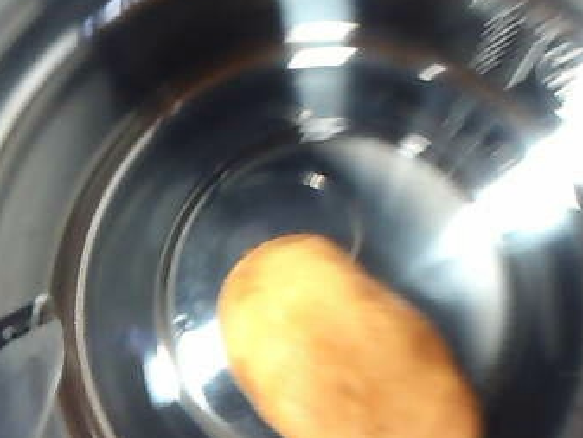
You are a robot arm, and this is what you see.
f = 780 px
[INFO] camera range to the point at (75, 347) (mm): 272
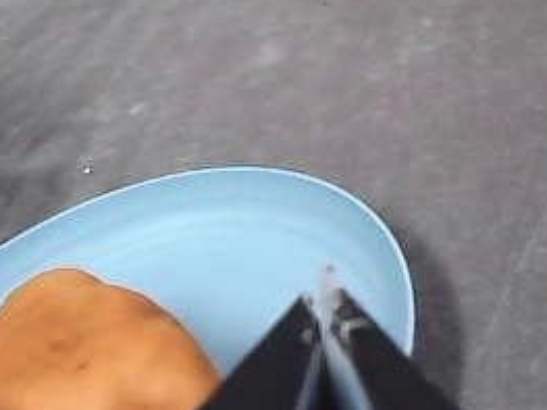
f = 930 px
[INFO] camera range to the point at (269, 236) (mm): 350
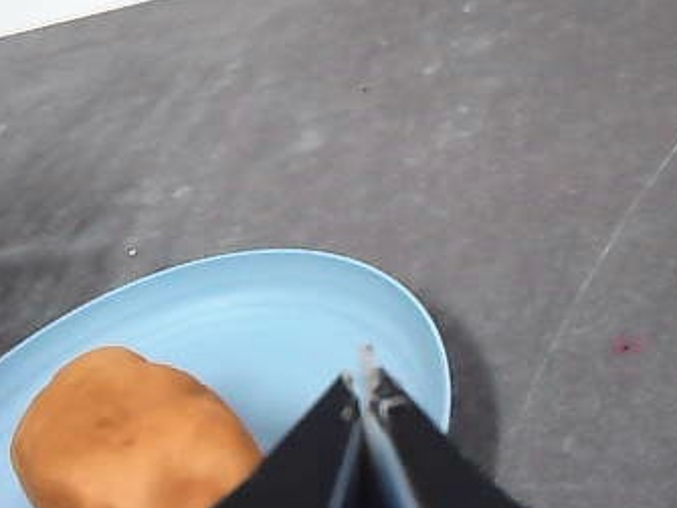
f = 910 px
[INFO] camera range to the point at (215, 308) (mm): 367
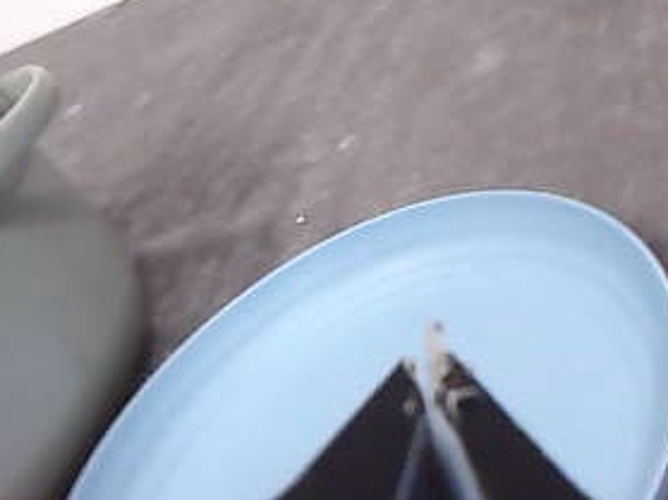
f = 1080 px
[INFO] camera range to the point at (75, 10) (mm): 947
